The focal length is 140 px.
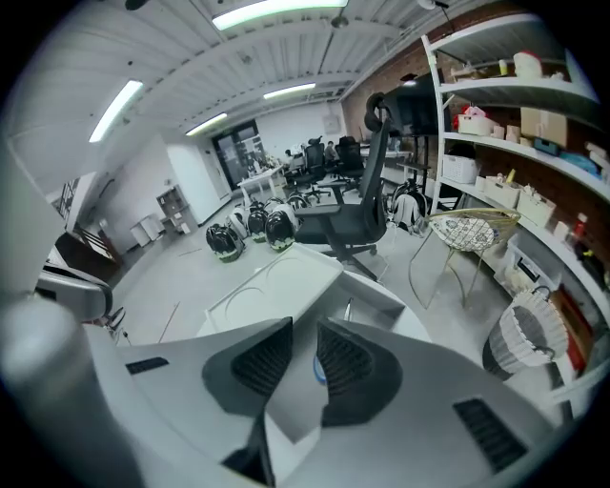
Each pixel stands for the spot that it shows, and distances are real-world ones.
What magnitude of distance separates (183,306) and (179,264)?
1.11 meters

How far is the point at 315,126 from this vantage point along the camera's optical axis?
147.59 inches

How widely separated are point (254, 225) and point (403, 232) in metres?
1.72

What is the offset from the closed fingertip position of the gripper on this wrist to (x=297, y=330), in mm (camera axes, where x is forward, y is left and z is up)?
(133, 2, -98)

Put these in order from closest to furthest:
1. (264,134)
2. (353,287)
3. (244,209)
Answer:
(353,287), (244,209), (264,134)

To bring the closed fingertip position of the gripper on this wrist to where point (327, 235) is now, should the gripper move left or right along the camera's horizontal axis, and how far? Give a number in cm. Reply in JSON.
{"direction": "right", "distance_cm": 13.7}

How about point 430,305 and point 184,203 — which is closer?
point 430,305

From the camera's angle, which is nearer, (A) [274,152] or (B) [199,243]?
(B) [199,243]

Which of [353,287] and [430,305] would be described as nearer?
[353,287]

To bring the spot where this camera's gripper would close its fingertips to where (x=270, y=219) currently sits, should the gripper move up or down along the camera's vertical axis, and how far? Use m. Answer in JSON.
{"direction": "up", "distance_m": 0.339}

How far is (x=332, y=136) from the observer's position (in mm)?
3957

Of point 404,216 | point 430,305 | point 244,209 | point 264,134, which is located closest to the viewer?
point 430,305

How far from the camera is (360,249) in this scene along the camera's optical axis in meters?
1.17

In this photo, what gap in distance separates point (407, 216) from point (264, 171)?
2.75m

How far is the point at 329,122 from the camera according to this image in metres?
3.70

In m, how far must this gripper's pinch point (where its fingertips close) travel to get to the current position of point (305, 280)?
0.15

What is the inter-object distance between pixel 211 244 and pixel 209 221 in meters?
2.29

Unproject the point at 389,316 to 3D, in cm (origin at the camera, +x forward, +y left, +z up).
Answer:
(21.7, -15.2, -12.3)

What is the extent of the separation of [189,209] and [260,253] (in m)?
2.84

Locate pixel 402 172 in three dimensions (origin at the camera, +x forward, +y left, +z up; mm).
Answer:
(2134, -1806, 1339)

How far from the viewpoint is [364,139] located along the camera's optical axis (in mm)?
2901

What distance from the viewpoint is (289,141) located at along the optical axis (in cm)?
395.2

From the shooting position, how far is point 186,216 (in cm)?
288.6

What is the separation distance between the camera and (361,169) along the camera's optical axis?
2.28m

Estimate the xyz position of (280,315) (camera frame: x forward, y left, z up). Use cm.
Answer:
(20.9, 3.4, -10.6)

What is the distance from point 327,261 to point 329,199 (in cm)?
245.1

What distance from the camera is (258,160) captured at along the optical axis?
271.5 cm
